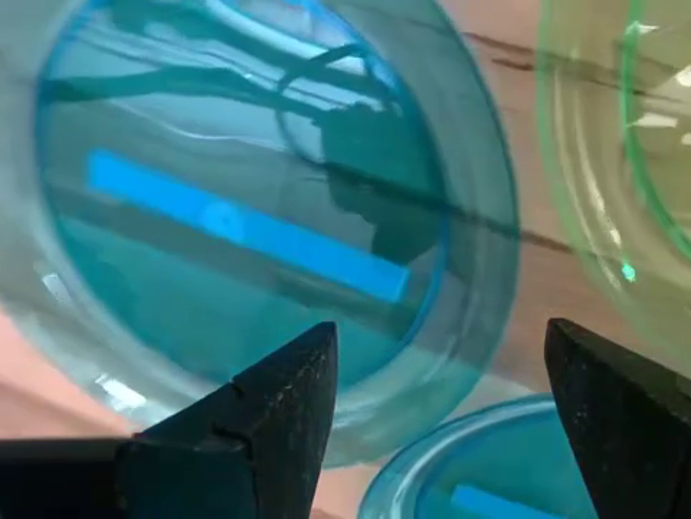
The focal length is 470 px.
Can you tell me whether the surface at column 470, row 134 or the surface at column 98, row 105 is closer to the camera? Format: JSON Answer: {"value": "surface at column 470, row 134"}
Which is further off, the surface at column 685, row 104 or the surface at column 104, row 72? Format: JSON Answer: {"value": "surface at column 104, row 72"}
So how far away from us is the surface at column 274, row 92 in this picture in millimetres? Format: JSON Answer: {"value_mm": 117}
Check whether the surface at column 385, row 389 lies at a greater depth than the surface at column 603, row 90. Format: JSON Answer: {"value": true}
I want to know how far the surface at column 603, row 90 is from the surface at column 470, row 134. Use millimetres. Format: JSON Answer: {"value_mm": 29}
